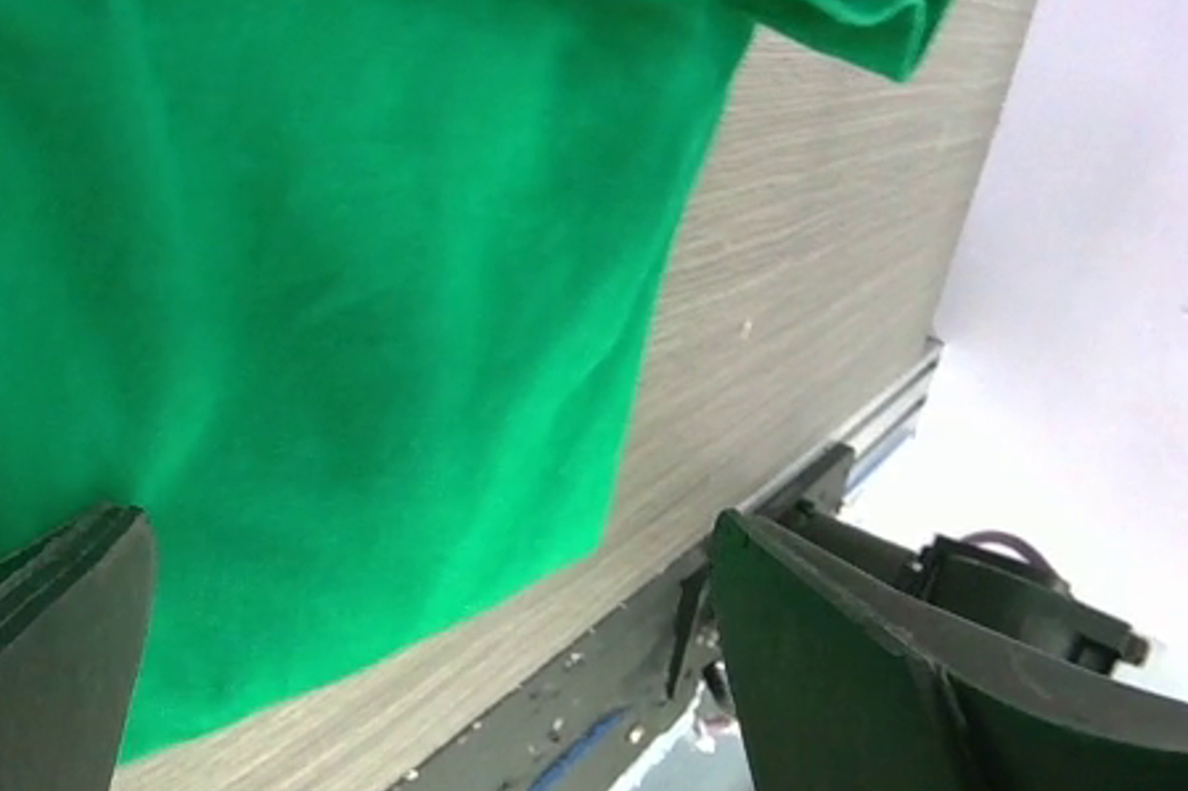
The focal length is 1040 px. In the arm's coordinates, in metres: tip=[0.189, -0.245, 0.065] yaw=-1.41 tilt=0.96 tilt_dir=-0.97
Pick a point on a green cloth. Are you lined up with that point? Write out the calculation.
Green cloth: pixel (194, 141)
Where the gripper would land if lowered vertically: (330, 486)
Offset right in the picture ≈ -0.013 m
Offset up in the picture ≈ 0.055 m
Picture right, in the arm's axes = (cos(yaw), sin(yaw)) = (cos(-1.41), sin(-1.41)) = (0.160, -0.987)
Picture up, in the arm's axes = (-sin(yaw), cos(yaw)) = (0.987, 0.160)
Move = offset right × picture right + offset up × picture up = -0.013 × (0.160, -0.987) + 0.055 × (0.987, 0.160) = (0.052, 0.022) m
Target = tip + move = (0.189, -0.245) + (0.052, 0.022) = (0.241, -0.223) m
Length of the move = √(0.052² + 0.022²) = 0.056 m
Lined up (within 0.02 m)? 0.056 ≥ 0.02, so no
